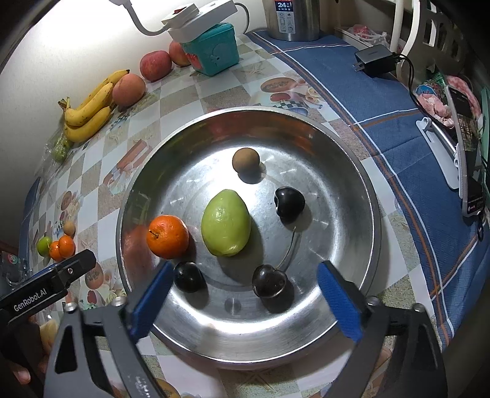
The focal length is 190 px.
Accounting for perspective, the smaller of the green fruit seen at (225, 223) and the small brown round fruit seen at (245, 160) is the small brown round fruit.
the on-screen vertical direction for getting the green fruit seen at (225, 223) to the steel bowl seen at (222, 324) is down
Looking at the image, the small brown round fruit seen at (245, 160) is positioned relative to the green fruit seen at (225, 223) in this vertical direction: up.
